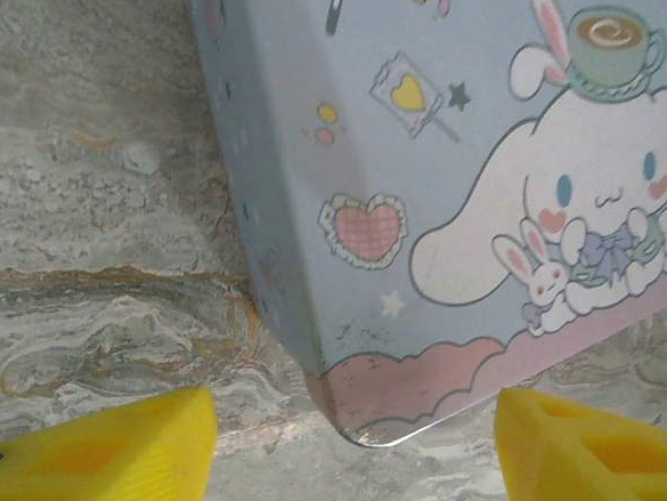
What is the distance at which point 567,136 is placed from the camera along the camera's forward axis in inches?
4.24

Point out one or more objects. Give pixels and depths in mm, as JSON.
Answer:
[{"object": "smooth pastel tin", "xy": [436, 199], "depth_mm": 95}]

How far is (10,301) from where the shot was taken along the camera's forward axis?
5.22 inches

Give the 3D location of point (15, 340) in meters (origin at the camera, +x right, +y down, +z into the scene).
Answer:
(-0.094, 0.027, 0.134)

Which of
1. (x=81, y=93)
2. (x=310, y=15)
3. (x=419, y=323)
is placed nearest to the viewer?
(x=310, y=15)

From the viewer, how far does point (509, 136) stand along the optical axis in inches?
3.95

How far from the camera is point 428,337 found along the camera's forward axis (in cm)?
10.0

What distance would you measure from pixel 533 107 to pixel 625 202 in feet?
0.14

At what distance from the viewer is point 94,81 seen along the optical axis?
13.2 centimetres

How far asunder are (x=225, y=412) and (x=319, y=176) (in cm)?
11.4

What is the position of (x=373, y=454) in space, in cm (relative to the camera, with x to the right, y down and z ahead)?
(1.7, 8.8, 19.2)

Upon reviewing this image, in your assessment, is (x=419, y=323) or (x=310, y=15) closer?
(x=310, y=15)

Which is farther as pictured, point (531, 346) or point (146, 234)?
point (146, 234)

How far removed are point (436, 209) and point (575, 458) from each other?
52 mm

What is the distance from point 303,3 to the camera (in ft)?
0.25

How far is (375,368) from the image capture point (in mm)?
95

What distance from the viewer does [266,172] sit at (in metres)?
0.09

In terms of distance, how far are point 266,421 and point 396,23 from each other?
0.14 metres
